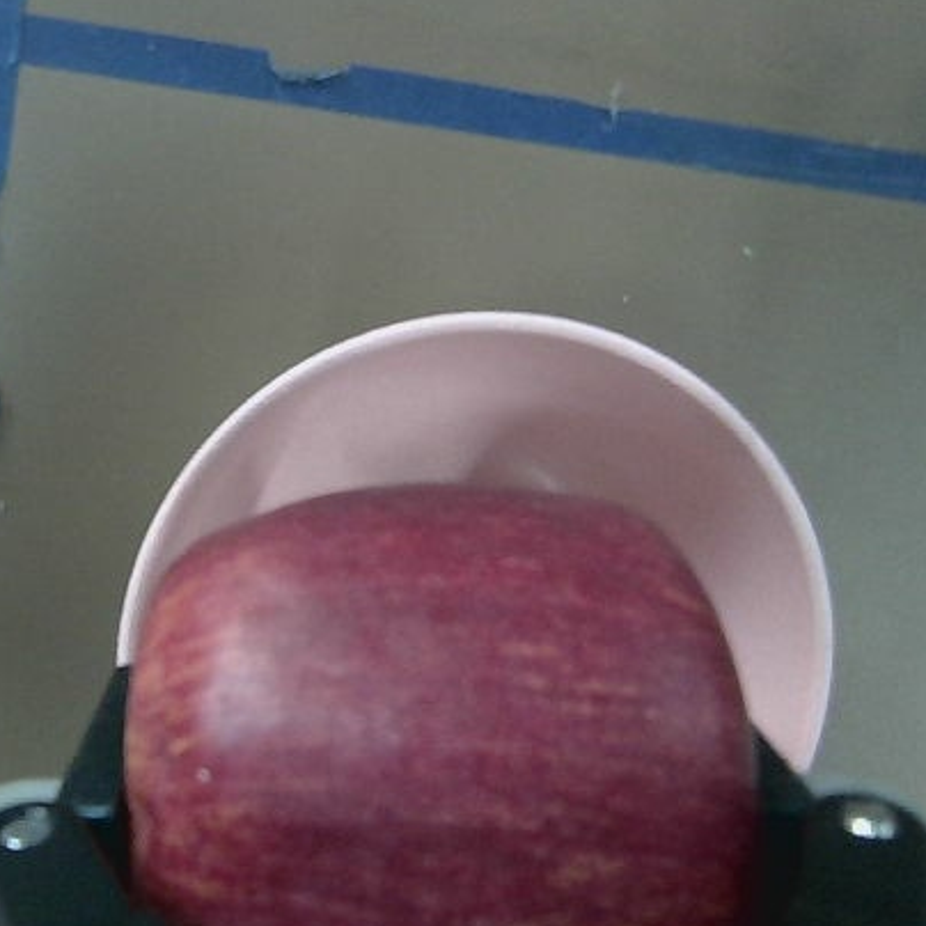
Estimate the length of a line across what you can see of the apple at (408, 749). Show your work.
True size ≈ 7.2 cm
Edges: (124, 749), (752, 749)
Size in pixels = 752 - 124 = 628 px
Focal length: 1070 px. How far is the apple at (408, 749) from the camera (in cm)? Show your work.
Depth = focal length × true size / size in pixels = 1070 × 7.2 / 628 = 12.3 cm
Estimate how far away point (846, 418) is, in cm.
23.6
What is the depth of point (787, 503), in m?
0.20
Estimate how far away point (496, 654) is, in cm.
12.4
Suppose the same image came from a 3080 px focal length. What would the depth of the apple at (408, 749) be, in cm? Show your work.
Depth = focal length × true size / size in pixels = 3080 × 7.2 / 628 = 35.3 cm
